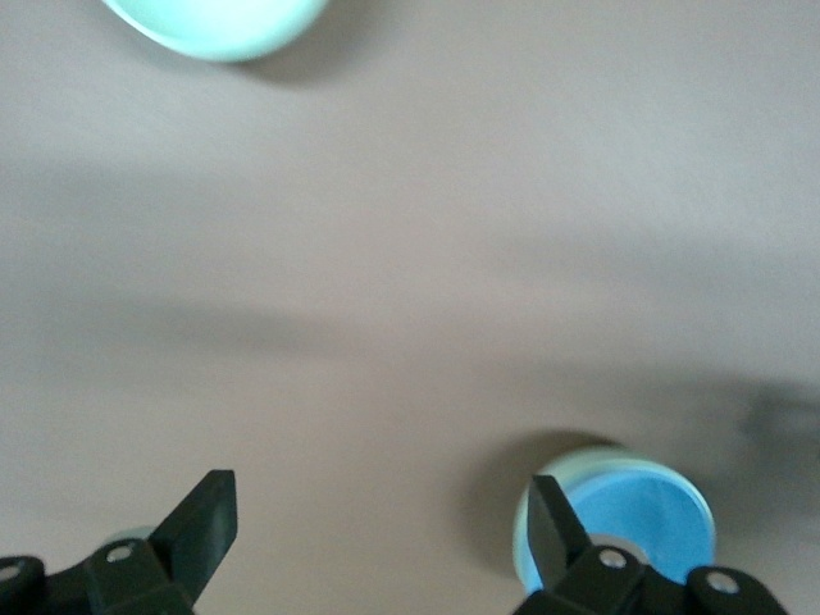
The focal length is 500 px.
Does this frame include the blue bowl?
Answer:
Yes
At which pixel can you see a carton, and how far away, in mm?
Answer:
Not in the image
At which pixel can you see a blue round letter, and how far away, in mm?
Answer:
Not found
